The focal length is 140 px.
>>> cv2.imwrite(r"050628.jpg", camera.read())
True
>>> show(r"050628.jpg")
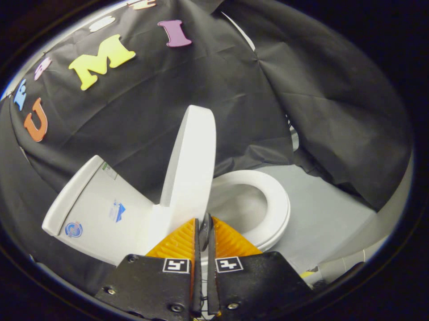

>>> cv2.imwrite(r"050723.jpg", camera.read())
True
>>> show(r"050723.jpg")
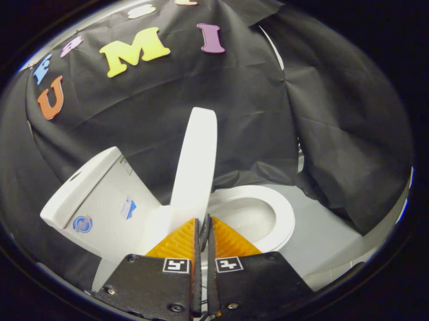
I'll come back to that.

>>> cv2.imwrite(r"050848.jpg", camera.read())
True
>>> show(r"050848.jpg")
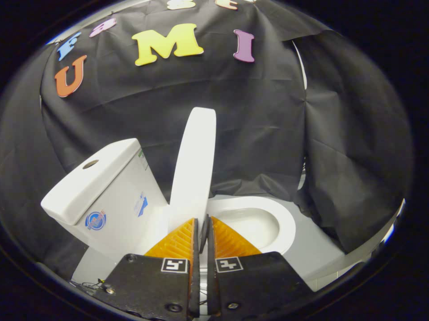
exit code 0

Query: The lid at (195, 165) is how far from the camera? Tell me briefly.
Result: It's 137 millimeters away.
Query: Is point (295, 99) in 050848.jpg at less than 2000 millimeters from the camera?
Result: yes
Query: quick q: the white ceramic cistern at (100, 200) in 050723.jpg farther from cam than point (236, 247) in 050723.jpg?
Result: yes
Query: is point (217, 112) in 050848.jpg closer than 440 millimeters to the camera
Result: no
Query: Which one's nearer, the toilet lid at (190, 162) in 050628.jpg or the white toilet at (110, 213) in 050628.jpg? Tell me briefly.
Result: The toilet lid sits closer.
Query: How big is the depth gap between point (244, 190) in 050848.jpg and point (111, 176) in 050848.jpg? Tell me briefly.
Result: Close to 950 millimeters.
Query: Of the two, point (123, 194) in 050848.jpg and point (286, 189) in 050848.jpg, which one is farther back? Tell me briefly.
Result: Point (286, 189) in 050848.jpg is the farther one.
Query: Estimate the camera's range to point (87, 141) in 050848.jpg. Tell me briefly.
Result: Roughly 679 millimeters from the viewpoint.
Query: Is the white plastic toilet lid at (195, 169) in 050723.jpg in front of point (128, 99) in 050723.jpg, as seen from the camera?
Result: yes
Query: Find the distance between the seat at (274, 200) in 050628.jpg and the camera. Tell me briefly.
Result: 375 millimeters.
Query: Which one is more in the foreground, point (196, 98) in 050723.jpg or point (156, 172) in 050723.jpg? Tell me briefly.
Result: Point (196, 98) in 050723.jpg is closest.
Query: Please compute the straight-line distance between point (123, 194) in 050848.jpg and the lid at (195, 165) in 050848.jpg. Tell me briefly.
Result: Estimated: 254 millimeters.
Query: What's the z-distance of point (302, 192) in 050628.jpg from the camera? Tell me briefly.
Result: About 783 millimeters from the camera.
